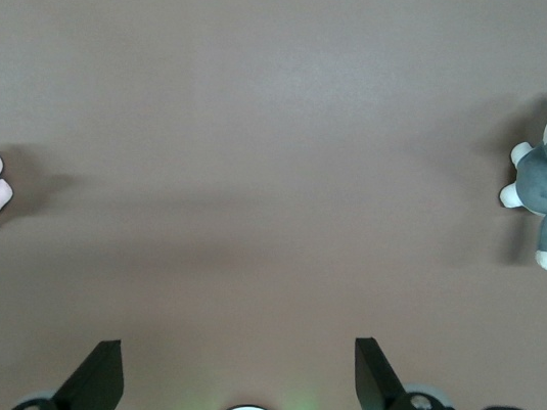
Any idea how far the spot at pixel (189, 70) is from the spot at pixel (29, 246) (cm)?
41.3cm
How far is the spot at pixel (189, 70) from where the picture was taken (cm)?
63.1cm
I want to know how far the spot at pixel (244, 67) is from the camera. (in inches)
24.9in
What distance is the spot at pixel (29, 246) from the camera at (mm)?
676mm
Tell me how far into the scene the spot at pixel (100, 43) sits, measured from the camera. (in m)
0.618m
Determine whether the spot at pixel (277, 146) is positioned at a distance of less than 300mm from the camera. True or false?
false
